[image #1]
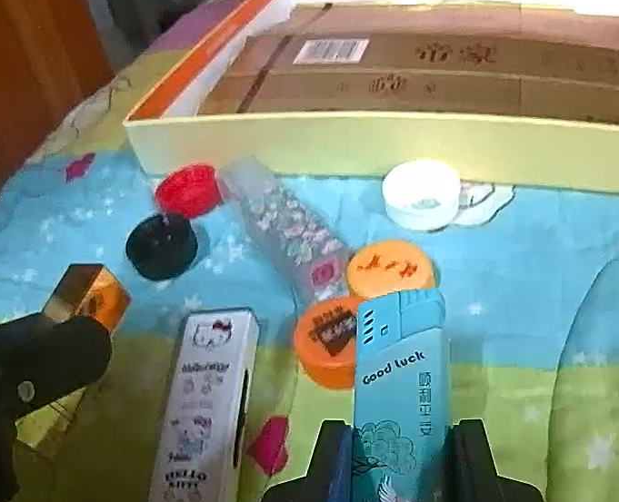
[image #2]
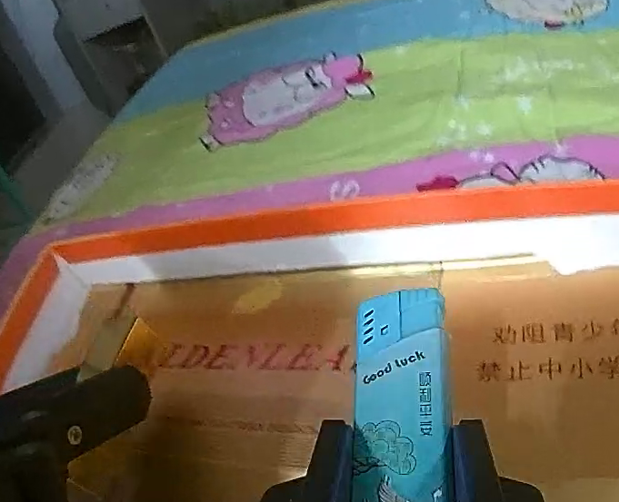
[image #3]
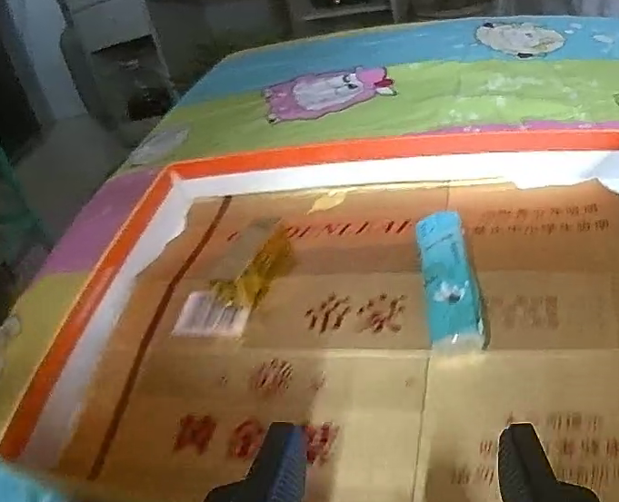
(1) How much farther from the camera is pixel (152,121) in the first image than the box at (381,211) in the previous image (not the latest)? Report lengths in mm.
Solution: 65
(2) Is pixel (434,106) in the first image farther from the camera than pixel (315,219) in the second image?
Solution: yes
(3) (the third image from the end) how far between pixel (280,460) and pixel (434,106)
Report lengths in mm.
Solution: 192
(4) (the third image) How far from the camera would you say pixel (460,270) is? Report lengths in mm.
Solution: 246
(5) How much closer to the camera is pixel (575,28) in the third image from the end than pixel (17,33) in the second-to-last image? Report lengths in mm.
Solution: 2093
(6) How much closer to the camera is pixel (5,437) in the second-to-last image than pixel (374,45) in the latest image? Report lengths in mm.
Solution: 432
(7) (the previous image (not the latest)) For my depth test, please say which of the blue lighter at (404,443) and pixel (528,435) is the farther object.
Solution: pixel (528,435)
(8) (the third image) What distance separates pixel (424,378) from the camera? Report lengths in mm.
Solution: 225
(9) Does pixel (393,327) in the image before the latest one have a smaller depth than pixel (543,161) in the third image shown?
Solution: yes
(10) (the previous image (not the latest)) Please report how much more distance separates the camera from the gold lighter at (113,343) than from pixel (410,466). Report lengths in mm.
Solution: 70
